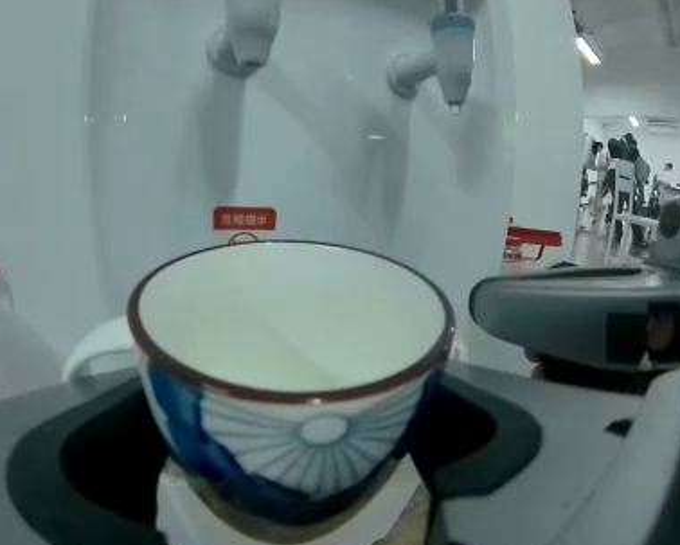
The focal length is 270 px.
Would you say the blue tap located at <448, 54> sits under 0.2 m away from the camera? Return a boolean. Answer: True
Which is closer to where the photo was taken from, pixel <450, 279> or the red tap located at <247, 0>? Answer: The red tap located at <247, 0>
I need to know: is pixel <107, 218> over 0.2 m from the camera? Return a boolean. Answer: False
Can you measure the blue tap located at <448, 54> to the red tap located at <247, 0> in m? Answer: 0.101 m
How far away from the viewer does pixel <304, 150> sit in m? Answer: 0.128 m
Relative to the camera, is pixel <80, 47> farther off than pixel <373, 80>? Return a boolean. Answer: False
